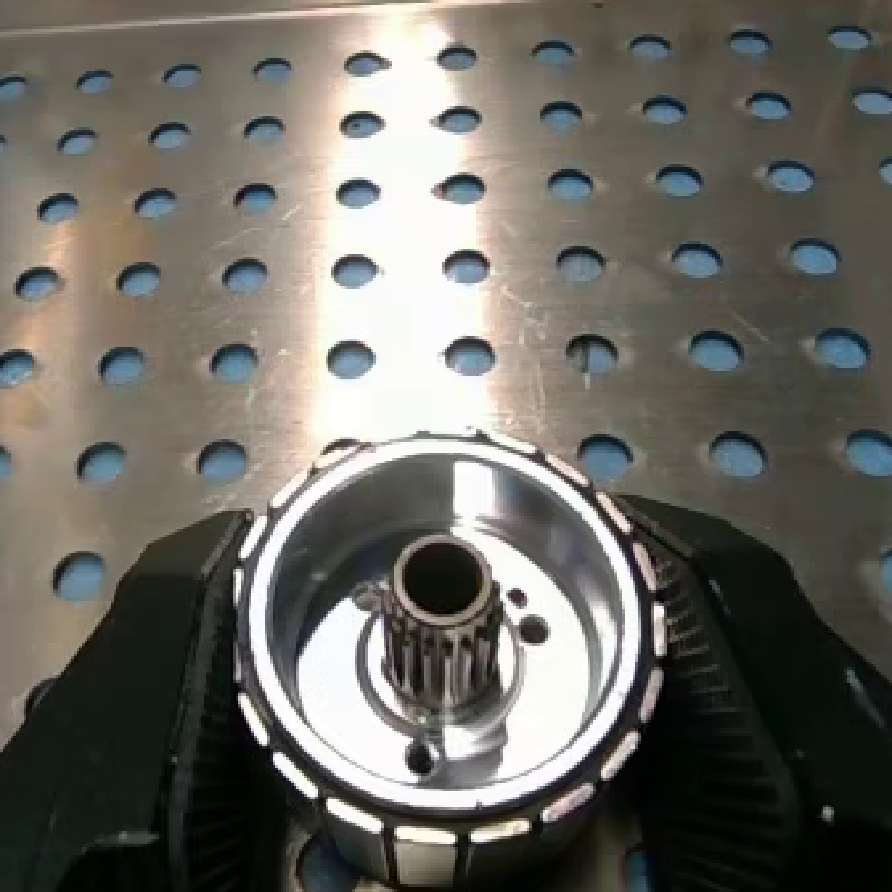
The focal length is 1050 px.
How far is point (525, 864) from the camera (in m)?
0.090
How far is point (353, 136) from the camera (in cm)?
17.1
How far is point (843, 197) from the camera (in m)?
0.150
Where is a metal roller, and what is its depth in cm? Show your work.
Position in the image: (451, 652)
Endpoints: (449, 435), (449, 885)
Span in the image = 885 − 435 = 450 px
Physical span ≈ 4.0 cm
Depth = focal length × physical span ÷ span in the image = 1050 × 4.0 ÷ 450 = 9.3 cm
